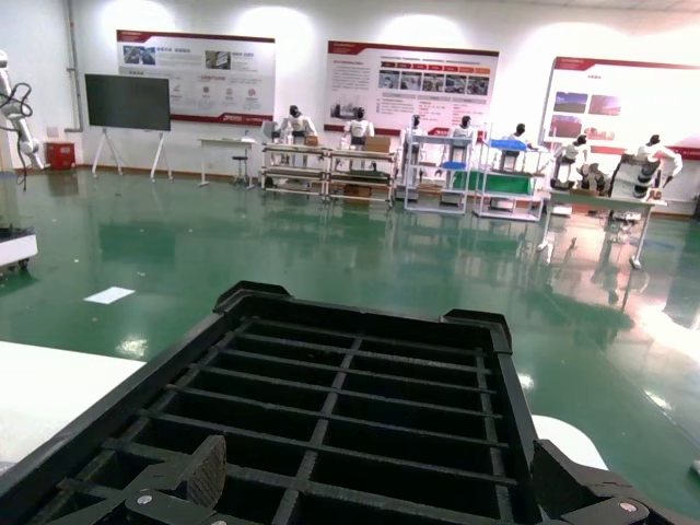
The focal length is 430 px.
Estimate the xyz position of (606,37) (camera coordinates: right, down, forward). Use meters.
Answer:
(3.436, -3.079, 5.726)

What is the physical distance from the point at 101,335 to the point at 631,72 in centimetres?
685.6

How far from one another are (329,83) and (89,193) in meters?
3.701

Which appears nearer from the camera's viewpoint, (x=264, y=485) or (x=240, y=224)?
(x=264, y=485)

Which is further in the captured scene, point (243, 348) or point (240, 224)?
point (240, 224)

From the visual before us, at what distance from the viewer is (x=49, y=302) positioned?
253.0 centimetres

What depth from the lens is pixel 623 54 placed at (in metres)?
5.736

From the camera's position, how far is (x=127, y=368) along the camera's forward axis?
2.048 feet

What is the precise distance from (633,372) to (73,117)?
801.5 cm

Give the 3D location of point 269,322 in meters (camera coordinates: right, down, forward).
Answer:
(-0.102, 0.070, 0.532)

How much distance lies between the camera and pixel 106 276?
3021 millimetres

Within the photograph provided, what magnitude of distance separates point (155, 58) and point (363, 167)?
3.671 metres

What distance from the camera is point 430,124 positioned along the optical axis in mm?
6331

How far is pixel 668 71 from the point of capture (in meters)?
5.653

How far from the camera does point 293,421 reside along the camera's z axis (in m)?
0.368

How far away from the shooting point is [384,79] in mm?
6249

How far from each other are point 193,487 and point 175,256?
371.1 centimetres

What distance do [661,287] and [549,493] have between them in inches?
178.79

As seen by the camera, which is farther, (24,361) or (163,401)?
(24,361)

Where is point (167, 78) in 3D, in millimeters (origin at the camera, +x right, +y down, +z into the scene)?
(-2860, -2904, 6593)

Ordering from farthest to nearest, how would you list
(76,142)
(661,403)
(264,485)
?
1. (76,142)
2. (661,403)
3. (264,485)

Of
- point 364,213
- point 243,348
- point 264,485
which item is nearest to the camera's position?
point 264,485

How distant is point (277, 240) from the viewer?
14.108 ft
